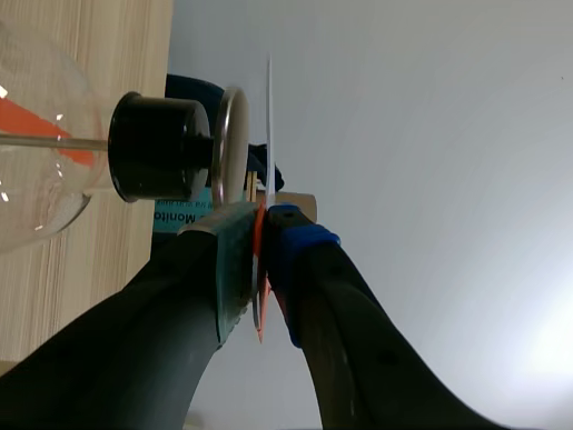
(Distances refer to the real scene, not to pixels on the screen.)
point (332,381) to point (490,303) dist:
152.1cm
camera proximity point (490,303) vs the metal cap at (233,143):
the metal cap at (233,143)
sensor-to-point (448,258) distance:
129.5cm
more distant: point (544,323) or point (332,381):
point (544,323)
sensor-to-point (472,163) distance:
108.0cm
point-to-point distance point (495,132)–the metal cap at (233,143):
102.8cm
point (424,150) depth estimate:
106.6cm
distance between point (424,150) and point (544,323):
86.4cm
